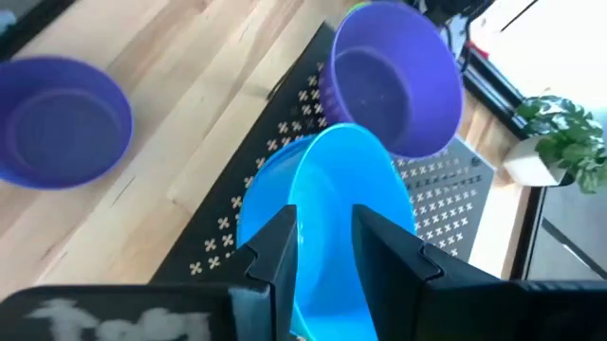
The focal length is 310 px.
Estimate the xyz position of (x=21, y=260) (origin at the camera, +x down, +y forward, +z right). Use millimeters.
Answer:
(80, 271, -249)

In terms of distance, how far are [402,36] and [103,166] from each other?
0.30 m

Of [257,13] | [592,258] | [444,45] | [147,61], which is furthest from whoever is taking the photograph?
[592,258]

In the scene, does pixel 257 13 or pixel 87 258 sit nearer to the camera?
pixel 87 258

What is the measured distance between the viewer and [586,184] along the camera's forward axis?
0.46 m

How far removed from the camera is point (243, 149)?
0.21 metres

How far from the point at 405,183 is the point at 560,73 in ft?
2.25

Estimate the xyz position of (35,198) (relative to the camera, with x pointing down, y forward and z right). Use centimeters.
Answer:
(2.7, 28.2, -24.6)

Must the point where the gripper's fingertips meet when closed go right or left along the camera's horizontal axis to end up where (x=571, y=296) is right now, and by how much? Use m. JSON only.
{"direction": "right", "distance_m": 0.021}

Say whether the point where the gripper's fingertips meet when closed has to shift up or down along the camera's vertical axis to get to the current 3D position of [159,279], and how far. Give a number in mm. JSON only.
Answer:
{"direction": "down", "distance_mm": 47}

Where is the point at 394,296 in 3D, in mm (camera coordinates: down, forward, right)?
(30, 72, 21)

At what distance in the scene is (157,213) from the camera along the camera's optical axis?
1.054ft

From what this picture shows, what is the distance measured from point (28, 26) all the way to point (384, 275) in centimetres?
40.1

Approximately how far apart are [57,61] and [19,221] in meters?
0.15

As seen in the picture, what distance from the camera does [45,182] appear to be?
266 millimetres

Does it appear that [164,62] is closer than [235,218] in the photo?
No

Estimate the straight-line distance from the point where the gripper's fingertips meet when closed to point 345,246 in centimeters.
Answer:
11.5

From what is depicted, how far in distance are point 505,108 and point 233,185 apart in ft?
1.84

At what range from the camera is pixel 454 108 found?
244 millimetres

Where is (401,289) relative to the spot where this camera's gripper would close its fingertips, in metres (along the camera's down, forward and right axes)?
(0.008, -0.042, 0.011)

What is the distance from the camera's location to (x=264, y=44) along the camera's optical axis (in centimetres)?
40.3

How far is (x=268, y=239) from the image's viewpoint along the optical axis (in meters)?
0.08

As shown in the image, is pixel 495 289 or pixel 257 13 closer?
pixel 495 289

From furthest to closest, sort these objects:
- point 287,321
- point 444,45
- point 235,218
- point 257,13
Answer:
point 257,13 → point 444,45 → point 235,218 → point 287,321

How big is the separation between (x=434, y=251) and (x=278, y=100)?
0.596 ft

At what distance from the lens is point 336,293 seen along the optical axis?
0.640ft

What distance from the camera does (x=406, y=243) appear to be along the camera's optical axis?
75 millimetres
